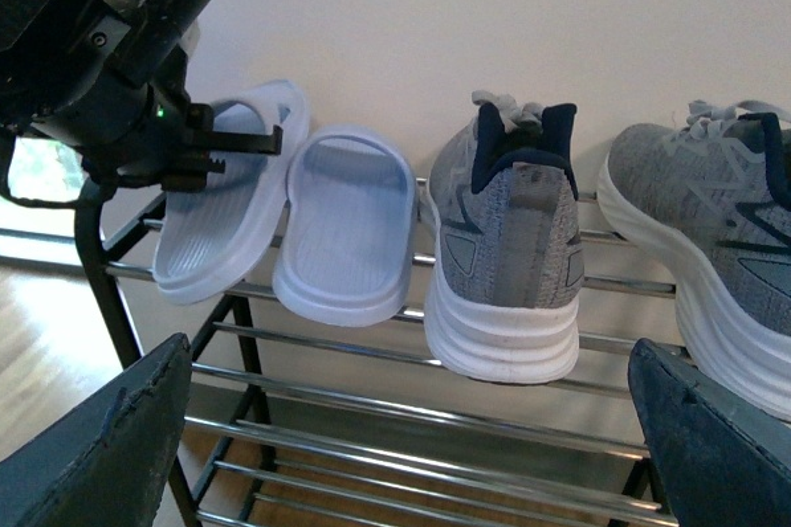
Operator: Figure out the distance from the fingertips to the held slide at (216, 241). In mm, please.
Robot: It's 250 millimeters.
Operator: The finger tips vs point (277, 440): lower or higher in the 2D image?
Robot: In the 2D image, the finger tips appear higher than point (277, 440).
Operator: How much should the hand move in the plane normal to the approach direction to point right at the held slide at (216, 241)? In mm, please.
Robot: The gripper should go 102 millimeters to the left and 99 millimeters down.
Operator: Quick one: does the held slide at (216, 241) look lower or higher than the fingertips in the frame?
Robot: In the frame, the held slide at (216, 241) appears higher than the fingertips.
